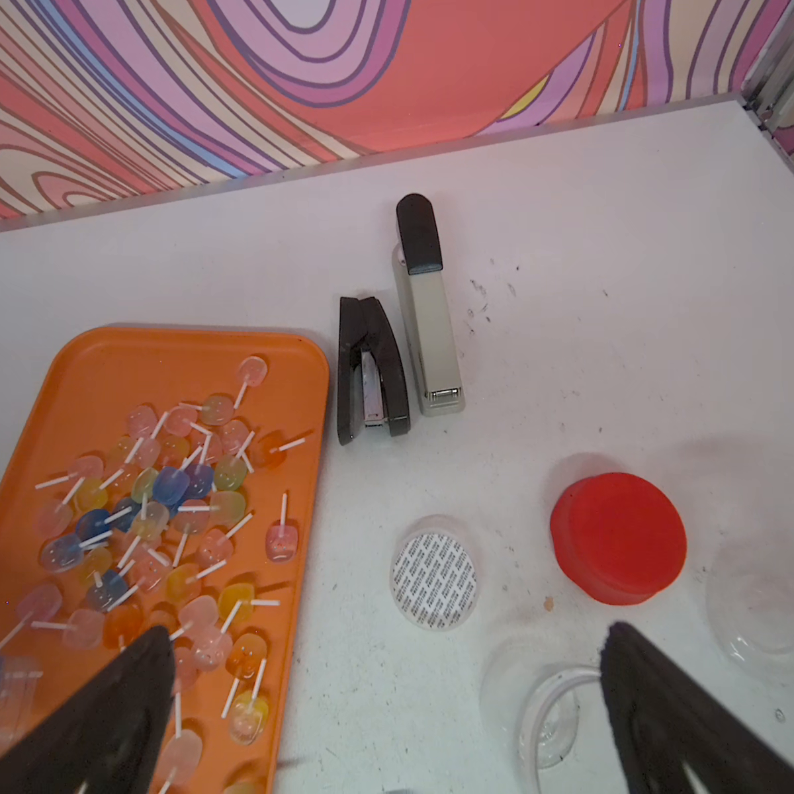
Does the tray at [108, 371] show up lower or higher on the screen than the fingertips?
higher
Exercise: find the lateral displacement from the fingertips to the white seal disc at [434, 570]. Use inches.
1.0 in right
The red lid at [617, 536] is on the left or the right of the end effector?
right
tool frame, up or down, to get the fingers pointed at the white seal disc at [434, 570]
down
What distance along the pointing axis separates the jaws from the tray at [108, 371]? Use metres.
0.260 m
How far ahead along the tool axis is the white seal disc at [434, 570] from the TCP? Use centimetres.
14.4 cm
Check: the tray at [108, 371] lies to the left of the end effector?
yes
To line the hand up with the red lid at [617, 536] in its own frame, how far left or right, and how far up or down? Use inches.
5.0 in right, then 3.7 in down
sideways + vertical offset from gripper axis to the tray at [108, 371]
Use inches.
9.0 in left, then 2.1 in down
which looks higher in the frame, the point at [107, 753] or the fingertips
the fingertips
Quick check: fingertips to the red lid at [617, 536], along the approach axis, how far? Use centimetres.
13.4 cm
